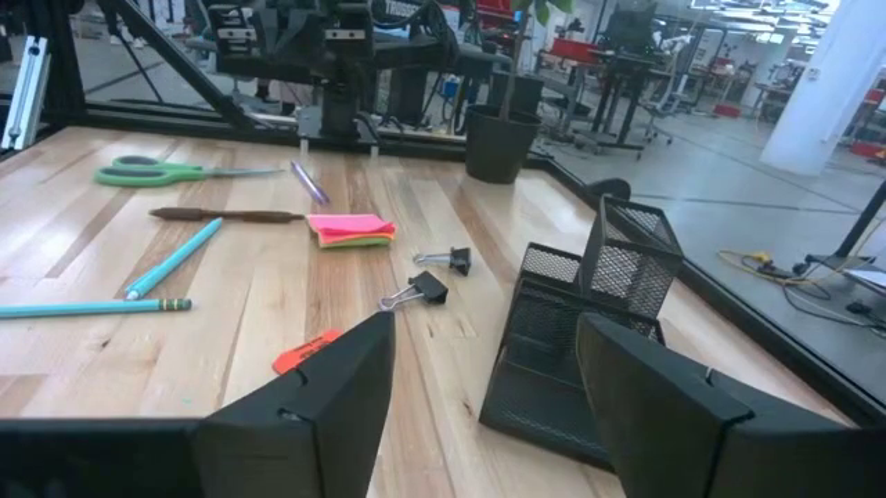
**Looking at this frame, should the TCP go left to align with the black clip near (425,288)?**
Yes

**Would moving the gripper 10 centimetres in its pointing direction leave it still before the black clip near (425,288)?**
Yes

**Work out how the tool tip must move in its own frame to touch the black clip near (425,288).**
Left 2.7 centimetres / down 10.8 centimetres / forward 25.3 centimetres

